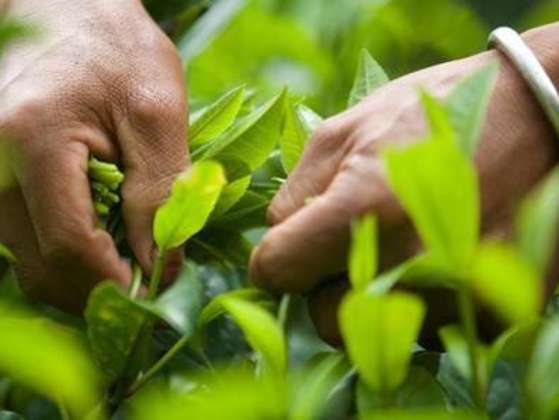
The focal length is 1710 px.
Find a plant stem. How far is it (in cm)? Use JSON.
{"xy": [472, 346], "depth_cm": 48.6}
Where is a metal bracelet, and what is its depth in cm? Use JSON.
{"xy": [554, 115], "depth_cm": 55.7}
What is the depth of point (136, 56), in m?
0.635
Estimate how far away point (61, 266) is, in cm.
59.7
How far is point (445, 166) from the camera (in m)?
0.469
